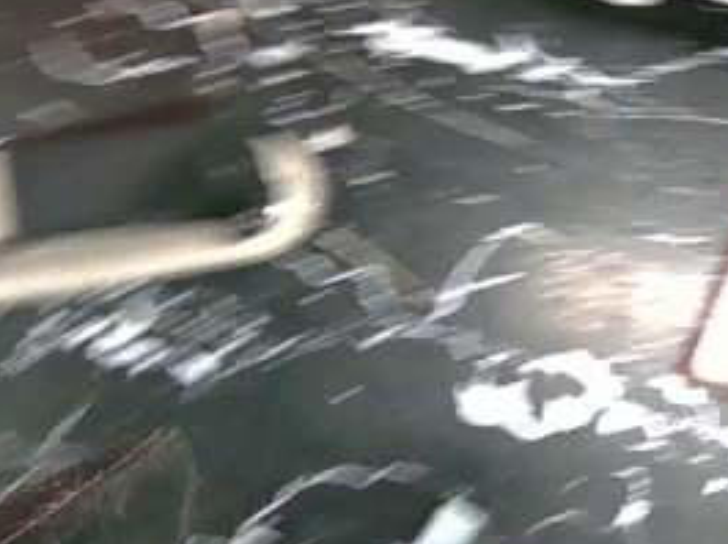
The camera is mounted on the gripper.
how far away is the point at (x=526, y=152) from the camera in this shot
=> Depth: 31.5cm.
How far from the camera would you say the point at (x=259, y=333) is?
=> Close to 31.9cm.
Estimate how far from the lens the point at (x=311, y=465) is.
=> The point at (x=311, y=465) sits about 31.2cm away.
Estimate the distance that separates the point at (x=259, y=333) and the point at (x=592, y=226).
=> That's roughly 10.2cm.
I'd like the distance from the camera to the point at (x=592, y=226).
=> Roughly 31.0cm.
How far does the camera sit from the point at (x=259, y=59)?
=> It's roughly 32.8cm from the lens.
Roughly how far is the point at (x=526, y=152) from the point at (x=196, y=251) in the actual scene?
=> That's roughly 10.0cm.
